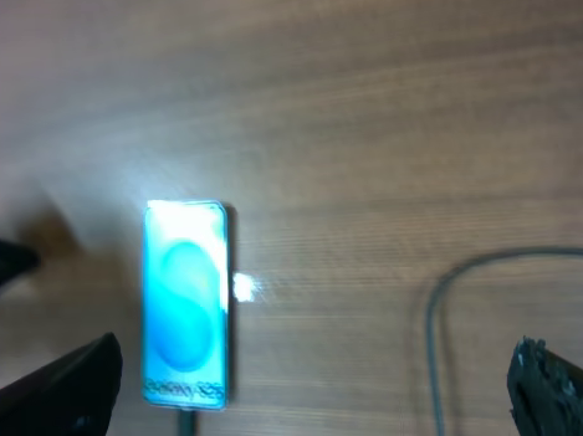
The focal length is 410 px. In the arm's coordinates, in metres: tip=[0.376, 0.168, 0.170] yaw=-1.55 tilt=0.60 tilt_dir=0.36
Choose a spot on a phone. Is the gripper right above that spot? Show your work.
Phone: at (185, 241)
Spot straight below the gripper: (377, 299)
Error right in the picture: about -0.142 m
Error up in the picture: about 0.040 m
Picture right, in the arm's axes = (cos(yaw), sin(yaw)) = (cos(-1.55), sin(-1.55)) = (0.021, -1.000)
Picture up, in the arm's axes = (-sin(yaw), cos(yaw)) = (1.000, 0.021)
Move = error right * picture right + error up * picture up = -0.142 * (0.021, -1.000) + 0.040 * (1.000, 0.021) = (0.037, 0.143) m
New position = tip + move = (0.376, 0.168) + (0.037, 0.143) = (0.413, 0.311) m
Length of the move = sqrt(0.037^2 + 0.143^2) = 0.148 m
Lined up (within 0.02 m)? 0.148 >= 0.02, so no
